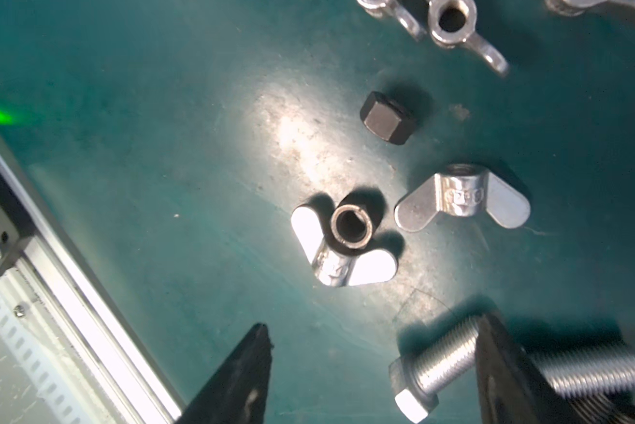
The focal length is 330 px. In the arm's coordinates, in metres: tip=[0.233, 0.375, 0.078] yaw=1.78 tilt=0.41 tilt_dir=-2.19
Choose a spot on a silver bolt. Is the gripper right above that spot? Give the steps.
Silver bolt: at (440, 360)
Spot straight below the gripper: (395, 260)
Offset right in the picture ≈ 0.022 m
Offset up in the picture ≈ -0.039 m
Picture right, in the arm's axes = (cos(yaw), sin(yaw)) = (cos(1.78), sin(1.78)) = (-0.208, 0.978)
Picture up, in the arm's axes = (-sin(yaw), cos(yaw)) = (-0.978, -0.208)
Move = offset right * picture right + offset up * picture up = 0.022 * (-0.208, 0.978) + (-0.039) * (-0.978, -0.208) = (0.034, 0.030) m
New position = tip + move = (0.233, 0.375) + (0.034, 0.030) = (0.267, 0.405) m
Distance to move = sqrt(0.034^2 + 0.030^2) = 0.045 m
Lined up (within 0.02 m)? 0.045 >= 0.02, so no
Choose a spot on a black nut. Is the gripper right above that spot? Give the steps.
Black nut: at (387, 117)
Spot straight below the gripper: (395, 260)
Offset right in the picture ≈ -0.001 m
Offset up in the picture ≈ 0.062 m
Picture right, in the arm's axes = (cos(yaw), sin(yaw)) = (cos(1.78), sin(1.78)) = (-0.208, 0.978)
Picture up, in the arm's axes = (-sin(yaw), cos(yaw)) = (-0.978, -0.208)
Move = offset right * picture right + offset up * picture up = -0.001 * (-0.208, 0.978) + 0.062 * (-0.978, -0.208) = (-0.060, -0.014) m
New position = tip + move = (0.233, 0.375) + (-0.060, -0.014) = (0.173, 0.361) m
Distance to move = sqrt((-0.060)^2 + (-0.014)^2) = 0.062 m
Lined up (within 0.02 m)? 0.062 >= 0.02, so no
